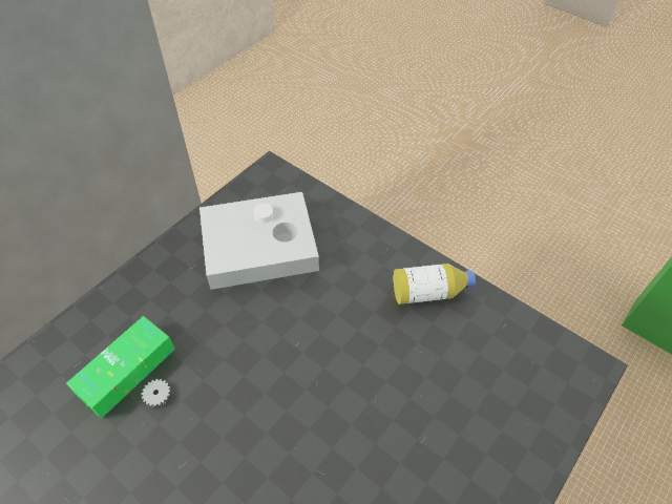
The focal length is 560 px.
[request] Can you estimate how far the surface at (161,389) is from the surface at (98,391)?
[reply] ~3.7 inches
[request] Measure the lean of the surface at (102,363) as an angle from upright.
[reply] ~90 degrees
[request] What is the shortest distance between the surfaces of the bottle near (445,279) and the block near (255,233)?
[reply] ~5.5 inches
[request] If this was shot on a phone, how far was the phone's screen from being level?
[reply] ~37 degrees
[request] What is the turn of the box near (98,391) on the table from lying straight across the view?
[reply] ~52 degrees
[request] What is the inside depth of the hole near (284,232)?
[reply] ~1.2 inches
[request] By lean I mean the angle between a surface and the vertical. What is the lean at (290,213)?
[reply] ~90 degrees
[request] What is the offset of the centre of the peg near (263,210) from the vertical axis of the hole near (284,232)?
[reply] ~2.3 inches
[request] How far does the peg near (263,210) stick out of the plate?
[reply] ~0.6 inches
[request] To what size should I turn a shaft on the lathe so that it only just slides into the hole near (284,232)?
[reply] ~1.9 inches
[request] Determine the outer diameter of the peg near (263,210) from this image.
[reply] ~1.4 inches
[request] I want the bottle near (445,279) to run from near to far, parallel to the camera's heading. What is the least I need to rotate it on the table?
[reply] ~81 degrees
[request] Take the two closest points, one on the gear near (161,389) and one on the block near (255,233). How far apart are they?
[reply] ~7.5 inches
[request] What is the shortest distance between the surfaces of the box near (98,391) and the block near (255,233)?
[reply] ~4.9 inches
